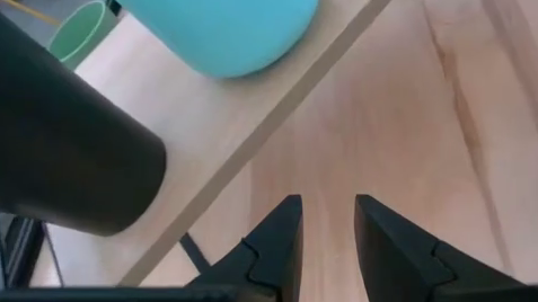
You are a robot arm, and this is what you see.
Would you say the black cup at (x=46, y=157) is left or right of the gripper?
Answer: Left
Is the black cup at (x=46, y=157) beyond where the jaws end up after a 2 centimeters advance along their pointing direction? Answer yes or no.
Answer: Yes
